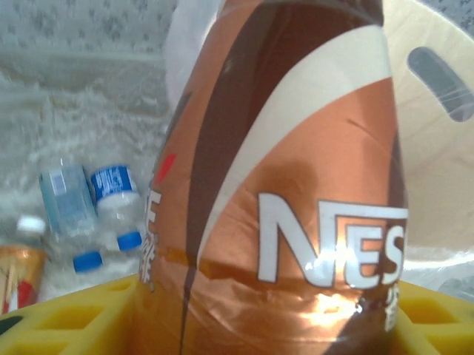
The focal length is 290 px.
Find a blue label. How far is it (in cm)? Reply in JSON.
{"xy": [111, 180], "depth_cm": 39.1}
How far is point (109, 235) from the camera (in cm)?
41.6
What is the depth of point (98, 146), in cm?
47.0
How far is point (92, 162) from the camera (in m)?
0.46
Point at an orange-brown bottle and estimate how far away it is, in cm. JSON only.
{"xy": [277, 216], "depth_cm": 5.4}
